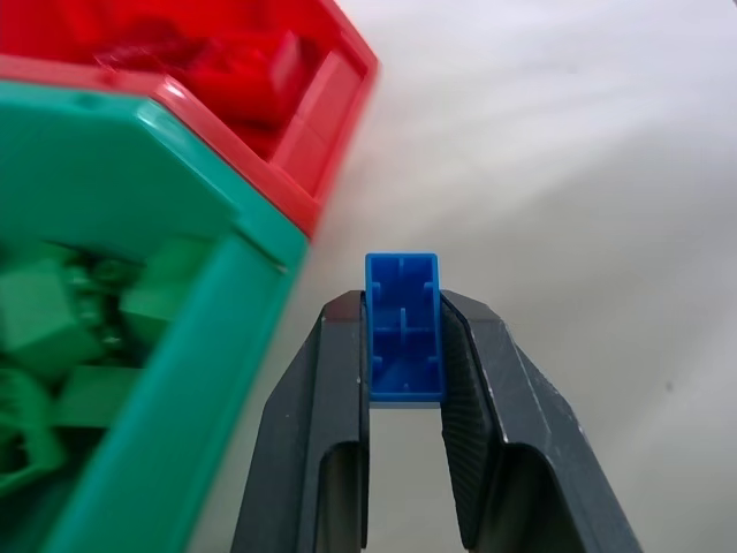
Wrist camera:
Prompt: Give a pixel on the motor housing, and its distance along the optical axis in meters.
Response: Motor housing not visible.

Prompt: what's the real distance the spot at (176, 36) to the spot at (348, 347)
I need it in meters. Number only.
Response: 0.234

